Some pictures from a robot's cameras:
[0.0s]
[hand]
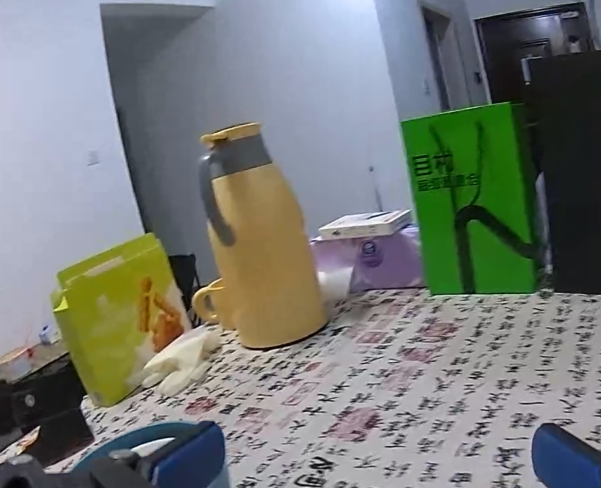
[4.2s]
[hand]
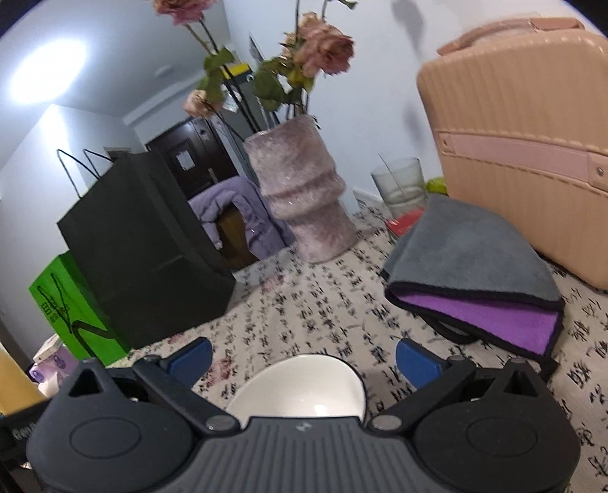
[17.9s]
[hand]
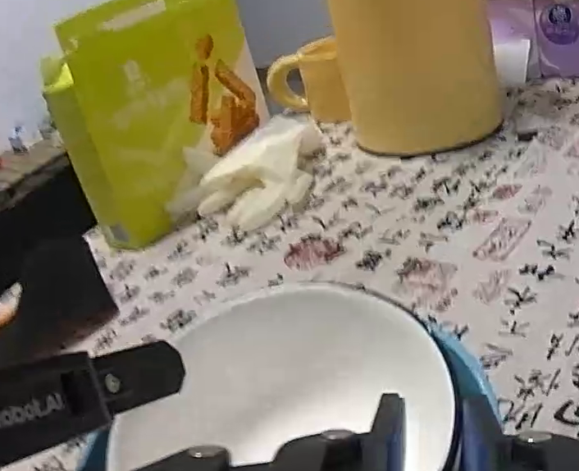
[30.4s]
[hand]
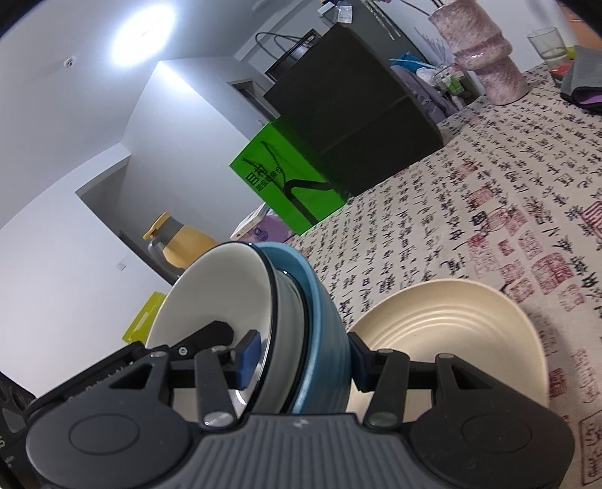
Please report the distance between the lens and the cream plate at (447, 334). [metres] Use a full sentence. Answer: The z-distance from the camera to the cream plate at (447, 334) is 0.23 m.
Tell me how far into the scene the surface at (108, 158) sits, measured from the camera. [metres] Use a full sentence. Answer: The surface at (108, 158) sits 2.90 m from the camera.
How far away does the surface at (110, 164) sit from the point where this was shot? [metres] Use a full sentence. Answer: From the look of it, the surface at (110, 164) is 2.90 m from the camera.
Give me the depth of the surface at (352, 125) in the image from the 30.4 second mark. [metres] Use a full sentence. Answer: The depth of the surface at (352, 125) in the image from the 30.4 second mark is 0.56 m.
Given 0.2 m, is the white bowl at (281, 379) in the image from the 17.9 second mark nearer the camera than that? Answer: Nope.
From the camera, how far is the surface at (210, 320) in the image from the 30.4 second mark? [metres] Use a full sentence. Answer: The camera depth at the surface at (210, 320) in the image from the 30.4 second mark is 0.17 m.
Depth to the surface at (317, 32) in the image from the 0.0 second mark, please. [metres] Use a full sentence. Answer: The z-distance from the camera to the surface at (317, 32) in the image from the 0.0 second mark is 3.13 m.
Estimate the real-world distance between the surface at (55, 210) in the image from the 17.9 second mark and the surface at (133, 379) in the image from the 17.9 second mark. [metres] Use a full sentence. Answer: As the crow flies, the surface at (55, 210) in the image from the 17.9 second mark to the surface at (133, 379) in the image from the 17.9 second mark is 1.40 m.
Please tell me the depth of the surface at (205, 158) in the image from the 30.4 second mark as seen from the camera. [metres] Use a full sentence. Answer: The distance between the lens and the surface at (205, 158) in the image from the 30.4 second mark is 2.95 m.
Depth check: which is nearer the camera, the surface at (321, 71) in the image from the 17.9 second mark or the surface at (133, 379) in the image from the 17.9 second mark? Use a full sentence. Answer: For the surface at (321, 71) in the image from the 17.9 second mark versus the surface at (133, 379) in the image from the 17.9 second mark, closer to the camera is the surface at (133, 379) in the image from the 17.9 second mark.
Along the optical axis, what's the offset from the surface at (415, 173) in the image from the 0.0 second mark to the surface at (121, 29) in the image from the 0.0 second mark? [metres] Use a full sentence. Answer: From the viewpoint, the surface at (121, 29) in the image from the 0.0 second mark is farther than the surface at (415, 173) in the image from the 0.0 second mark by approximately 3.14 m.
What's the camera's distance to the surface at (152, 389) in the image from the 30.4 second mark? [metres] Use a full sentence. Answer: Relative to the camera, the surface at (152, 389) in the image from the 30.4 second mark sits at a depth of 0.06 m.
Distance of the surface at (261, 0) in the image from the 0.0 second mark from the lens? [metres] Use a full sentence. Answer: The distance between the lens and the surface at (261, 0) in the image from the 0.0 second mark is 3.31 m.
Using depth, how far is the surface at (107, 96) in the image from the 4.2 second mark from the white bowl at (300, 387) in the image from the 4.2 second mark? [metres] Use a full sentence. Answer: The surface at (107, 96) in the image from the 4.2 second mark and the white bowl at (300, 387) in the image from the 4.2 second mark are 4.18 m apart.
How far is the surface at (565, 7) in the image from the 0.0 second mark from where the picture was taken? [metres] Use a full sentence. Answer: The range from the camera to the surface at (565, 7) in the image from the 0.0 second mark is 3.79 m.
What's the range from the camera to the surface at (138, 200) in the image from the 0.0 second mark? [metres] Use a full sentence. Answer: From the lens, the surface at (138, 200) in the image from the 0.0 second mark is about 4.63 m away.
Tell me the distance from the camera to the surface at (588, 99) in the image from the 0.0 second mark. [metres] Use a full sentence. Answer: The distance between the lens and the surface at (588, 99) in the image from the 0.0 second mark is 0.51 m.
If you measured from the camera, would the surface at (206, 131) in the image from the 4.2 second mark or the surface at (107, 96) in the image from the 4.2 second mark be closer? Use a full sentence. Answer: Between the surface at (206, 131) in the image from the 4.2 second mark and the surface at (107, 96) in the image from the 4.2 second mark, the one that comes first in depth is the surface at (107, 96) in the image from the 4.2 second mark.
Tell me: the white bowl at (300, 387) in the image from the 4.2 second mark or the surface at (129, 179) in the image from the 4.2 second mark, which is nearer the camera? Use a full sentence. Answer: Checking the white bowl at (300, 387) in the image from the 4.2 second mark against the surface at (129, 179) in the image from the 4.2 second mark, the one with less depth is the white bowl at (300, 387) in the image from the 4.2 second mark.
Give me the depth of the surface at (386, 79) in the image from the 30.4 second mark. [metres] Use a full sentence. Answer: The estimated depth of the surface at (386, 79) in the image from the 30.4 second mark from the camera is 0.46 m.
